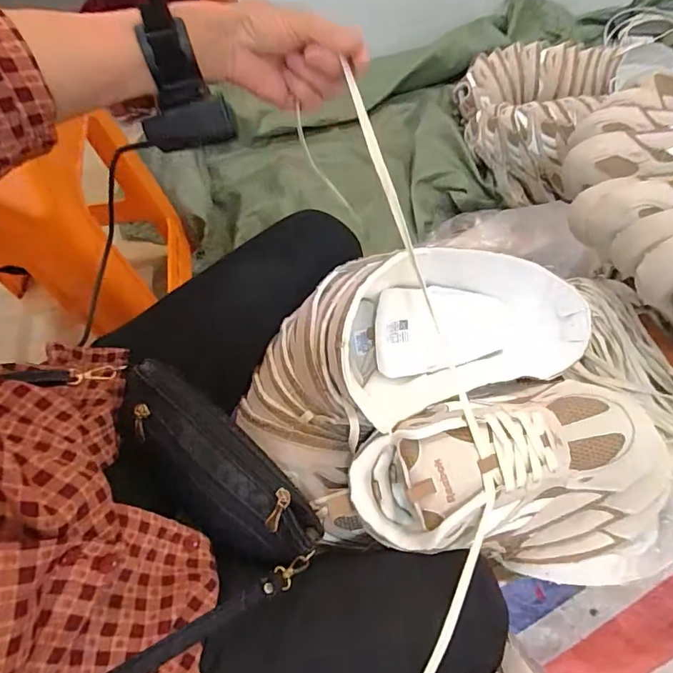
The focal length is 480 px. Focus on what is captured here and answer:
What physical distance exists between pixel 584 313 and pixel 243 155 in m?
0.888

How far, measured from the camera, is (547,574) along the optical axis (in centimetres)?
40.7

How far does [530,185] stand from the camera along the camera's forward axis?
39.33 inches

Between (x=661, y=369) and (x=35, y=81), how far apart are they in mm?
618

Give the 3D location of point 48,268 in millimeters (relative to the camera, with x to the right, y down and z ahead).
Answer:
(-319, -74, 556)

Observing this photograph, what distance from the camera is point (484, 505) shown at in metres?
0.355

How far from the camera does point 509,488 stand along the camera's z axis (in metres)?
0.363

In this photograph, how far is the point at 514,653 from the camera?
1.422ft

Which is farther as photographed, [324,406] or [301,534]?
[324,406]

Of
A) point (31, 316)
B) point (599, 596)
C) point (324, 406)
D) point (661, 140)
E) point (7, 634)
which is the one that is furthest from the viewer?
point (31, 316)

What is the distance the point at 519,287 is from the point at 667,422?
0.205 metres

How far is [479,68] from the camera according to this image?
1082mm

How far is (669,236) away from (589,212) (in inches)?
4.32

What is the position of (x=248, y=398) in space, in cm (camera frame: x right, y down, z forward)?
(-8.6, 6.3, 48.3)

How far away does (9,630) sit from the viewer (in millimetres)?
247

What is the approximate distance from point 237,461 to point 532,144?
0.910 metres

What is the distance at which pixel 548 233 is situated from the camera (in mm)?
834

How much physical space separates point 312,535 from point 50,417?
0.220m

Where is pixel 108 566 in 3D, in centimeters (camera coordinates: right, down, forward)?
(-14.4, 14.8, 30.8)

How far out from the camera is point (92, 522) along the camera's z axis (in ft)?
1.011

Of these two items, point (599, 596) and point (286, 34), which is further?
point (599, 596)

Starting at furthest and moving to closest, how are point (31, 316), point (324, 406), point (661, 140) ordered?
point (31, 316) → point (661, 140) → point (324, 406)

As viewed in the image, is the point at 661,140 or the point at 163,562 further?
the point at 661,140
